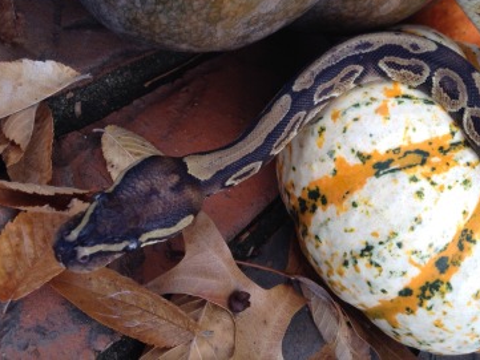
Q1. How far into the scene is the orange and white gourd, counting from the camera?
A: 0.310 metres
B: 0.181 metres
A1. A

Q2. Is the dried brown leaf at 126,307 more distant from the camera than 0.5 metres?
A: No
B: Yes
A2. A

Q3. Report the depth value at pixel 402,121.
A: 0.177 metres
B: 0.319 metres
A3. B

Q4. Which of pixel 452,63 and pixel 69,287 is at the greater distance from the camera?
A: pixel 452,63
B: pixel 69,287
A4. A

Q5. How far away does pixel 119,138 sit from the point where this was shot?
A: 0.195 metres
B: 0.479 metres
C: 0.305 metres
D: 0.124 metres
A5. C

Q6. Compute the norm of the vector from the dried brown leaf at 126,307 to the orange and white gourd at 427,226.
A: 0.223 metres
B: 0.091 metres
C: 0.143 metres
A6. B

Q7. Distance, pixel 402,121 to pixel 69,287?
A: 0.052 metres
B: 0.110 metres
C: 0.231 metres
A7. B

